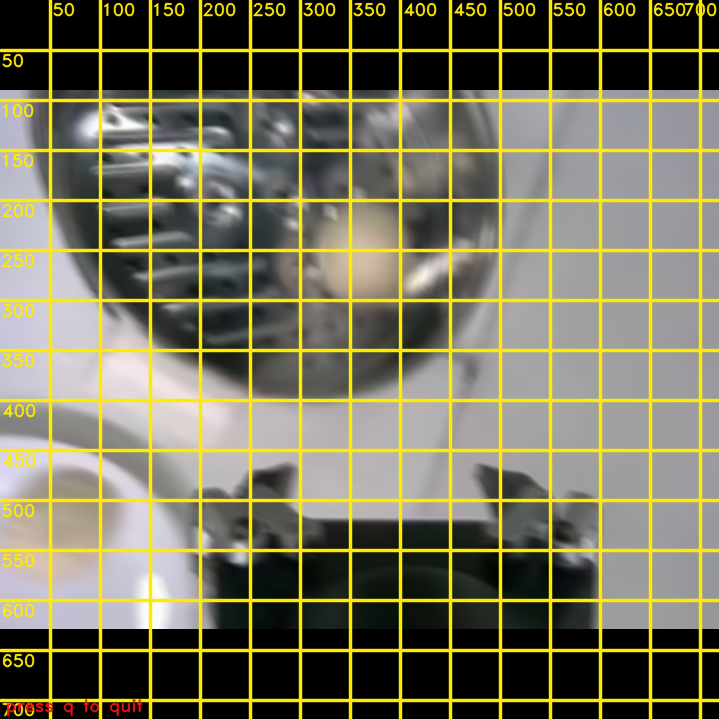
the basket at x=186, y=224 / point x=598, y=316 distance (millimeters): 590
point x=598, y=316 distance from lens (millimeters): 697
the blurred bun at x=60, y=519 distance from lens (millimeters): 407
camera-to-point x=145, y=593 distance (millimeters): 435
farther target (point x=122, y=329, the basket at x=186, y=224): basket at x=186, y=224
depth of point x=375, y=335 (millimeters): 388
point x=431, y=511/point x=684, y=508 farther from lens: point x=684, y=508
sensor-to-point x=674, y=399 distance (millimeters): 766
